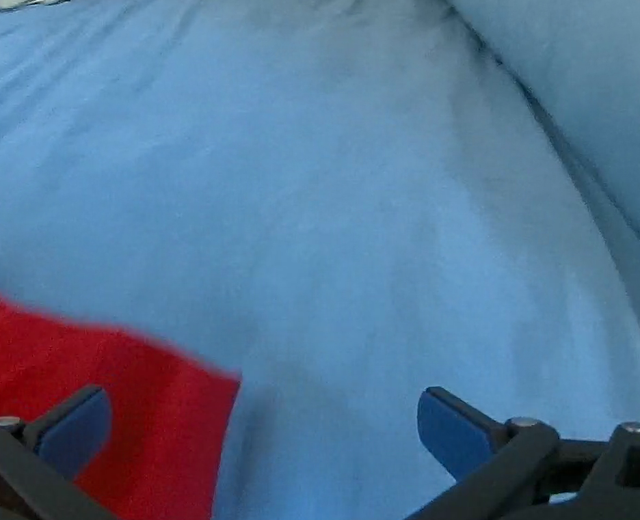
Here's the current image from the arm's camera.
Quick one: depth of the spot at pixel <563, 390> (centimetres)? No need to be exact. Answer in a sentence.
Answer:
It's roughly 19 centimetres from the lens.
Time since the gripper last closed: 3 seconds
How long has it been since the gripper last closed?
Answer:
3 seconds
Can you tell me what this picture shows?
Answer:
A close view of a large blue fabric surface with a piece of red cloth at the lower left and two dark gripper fingers with blue pads at the bottom.
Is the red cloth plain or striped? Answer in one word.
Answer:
Plain
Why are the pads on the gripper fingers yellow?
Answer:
The pads aren't yellow; they're blue.
